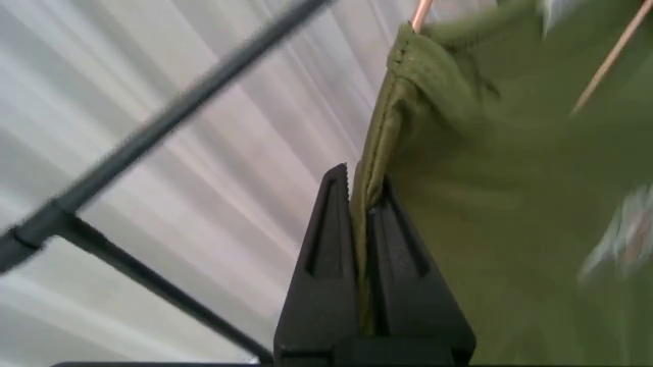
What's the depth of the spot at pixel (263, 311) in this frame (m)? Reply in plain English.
The distance between the lens and the spot at pixel (263, 311) is 1.4 metres.

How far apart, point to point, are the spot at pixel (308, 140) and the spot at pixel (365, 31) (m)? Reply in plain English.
The vector from the spot at pixel (308, 140) to the spot at pixel (365, 31) has a length of 0.5 metres.

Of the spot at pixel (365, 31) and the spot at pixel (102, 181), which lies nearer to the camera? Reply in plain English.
Depth-wise, of the spot at pixel (365, 31) and the spot at pixel (102, 181), the nearer is the spot at pixel (102, 181).

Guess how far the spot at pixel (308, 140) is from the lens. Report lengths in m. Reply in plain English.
The z-distance from the camera to the spot at pixel (308, 140) is 1.2 metres.

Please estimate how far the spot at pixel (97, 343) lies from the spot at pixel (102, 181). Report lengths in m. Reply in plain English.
The spot at pixel (97, 343) and the spot at pixel (102, 181) sit about 0.9 metres from each other.

